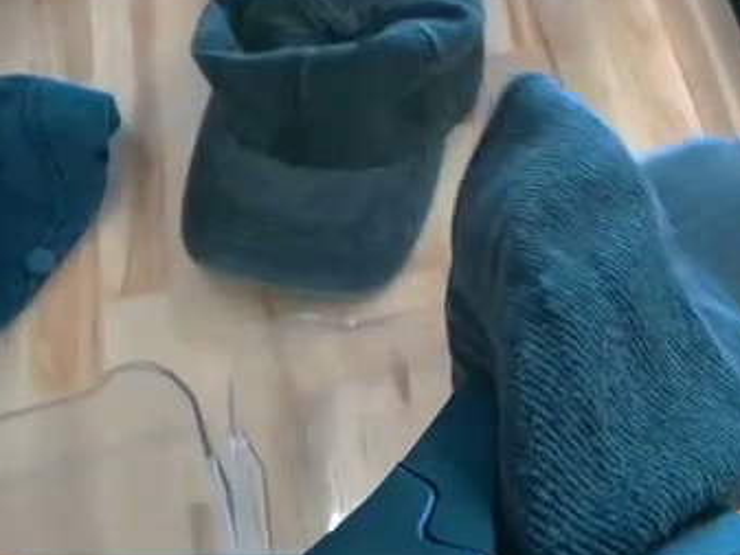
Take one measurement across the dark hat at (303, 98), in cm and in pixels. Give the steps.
Physical span ≈ 15.4 cm
Endpoints: (214, 93), (469, 110)
Apparent span = √((469 − 214)² + (110 − 93)²) = 256 px
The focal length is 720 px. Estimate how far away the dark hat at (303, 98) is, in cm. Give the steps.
Depth = focal length × physical span ÷ apparent span = 720 × 15.4 ÷ 256 = 43.3 cm
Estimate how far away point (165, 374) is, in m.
0.417
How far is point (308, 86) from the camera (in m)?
0.393
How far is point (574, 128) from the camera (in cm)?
10.5
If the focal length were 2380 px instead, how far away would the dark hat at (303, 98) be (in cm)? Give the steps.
Depth = focal length × physical span ÷ apparent span = 2380 × 15.4 ÷ 256 = 143.2 cm
